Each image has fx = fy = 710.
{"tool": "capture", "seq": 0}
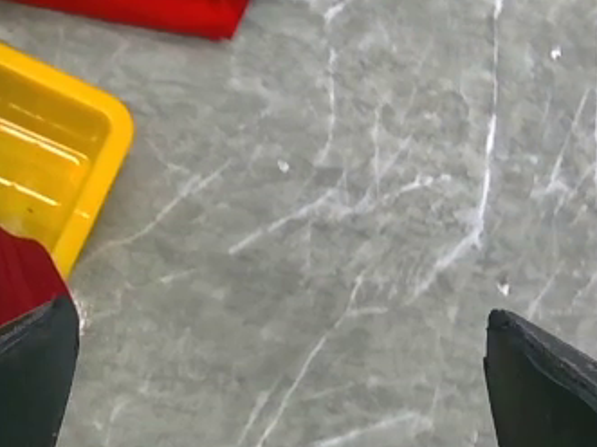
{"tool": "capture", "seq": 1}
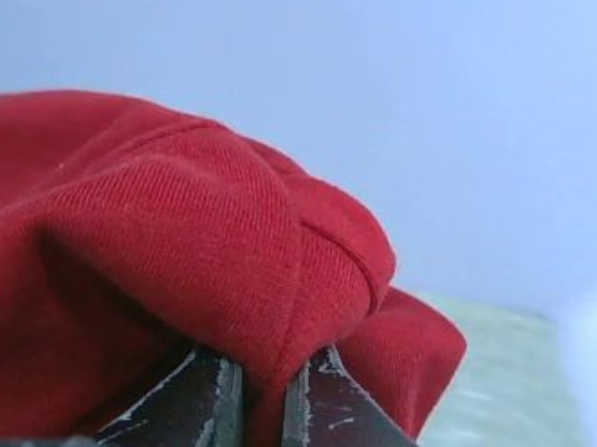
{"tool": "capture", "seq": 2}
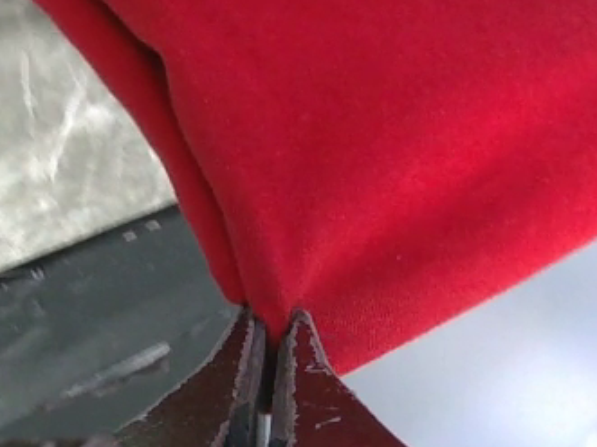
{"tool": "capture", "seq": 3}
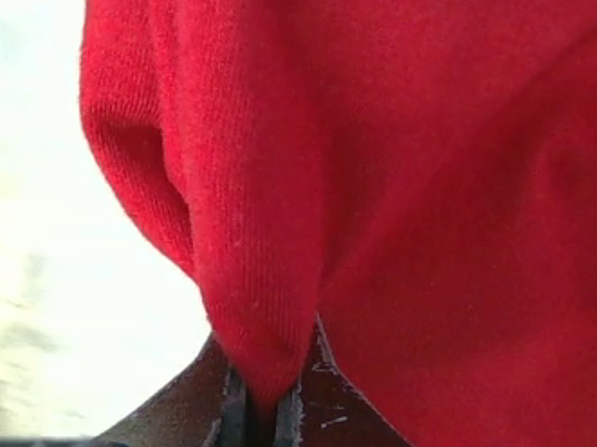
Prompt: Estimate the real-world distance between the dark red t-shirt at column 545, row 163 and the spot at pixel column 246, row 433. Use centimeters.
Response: Somewhere around 11.7 cm.

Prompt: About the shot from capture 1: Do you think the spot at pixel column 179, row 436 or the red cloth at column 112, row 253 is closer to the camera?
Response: The closer one is the spot at pixel column 179, row 436.

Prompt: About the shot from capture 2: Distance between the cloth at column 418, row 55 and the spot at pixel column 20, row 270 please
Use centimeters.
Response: About 17.7 cm.

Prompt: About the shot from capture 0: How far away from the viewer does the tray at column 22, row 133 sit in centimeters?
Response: The depth is 38.9 cm.

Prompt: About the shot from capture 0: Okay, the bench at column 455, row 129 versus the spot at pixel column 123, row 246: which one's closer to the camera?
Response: The spot at pixel column 123, row 246.

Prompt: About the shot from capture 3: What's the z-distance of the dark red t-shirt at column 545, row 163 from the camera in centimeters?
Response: Roughly 17.0 cm.

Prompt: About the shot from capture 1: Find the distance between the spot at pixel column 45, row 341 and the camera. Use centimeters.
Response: Somewhere near 11.9 cm.

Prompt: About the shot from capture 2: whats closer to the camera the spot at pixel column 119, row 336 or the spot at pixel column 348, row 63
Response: The spot at pixel column 348, row 63.

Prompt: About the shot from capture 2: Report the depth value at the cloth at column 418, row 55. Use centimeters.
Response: It's about 20.4 cm away.

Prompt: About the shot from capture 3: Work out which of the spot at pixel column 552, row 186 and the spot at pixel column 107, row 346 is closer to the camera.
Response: The spot at pixel column 552, row 186 is closer.

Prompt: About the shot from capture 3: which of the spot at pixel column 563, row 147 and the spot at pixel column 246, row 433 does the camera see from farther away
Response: The spot at pixel column 563, row 147 is the more distant one.

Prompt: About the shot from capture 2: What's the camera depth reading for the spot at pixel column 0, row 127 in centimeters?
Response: Its depth is about 25.2 cm.

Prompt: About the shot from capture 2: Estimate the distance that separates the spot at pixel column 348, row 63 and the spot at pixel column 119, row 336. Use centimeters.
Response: Roughly 18.0 cm.

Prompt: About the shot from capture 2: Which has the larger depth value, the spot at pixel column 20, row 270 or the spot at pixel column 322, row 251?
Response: The spot at pixel column 20, row 270 is the more distant one.

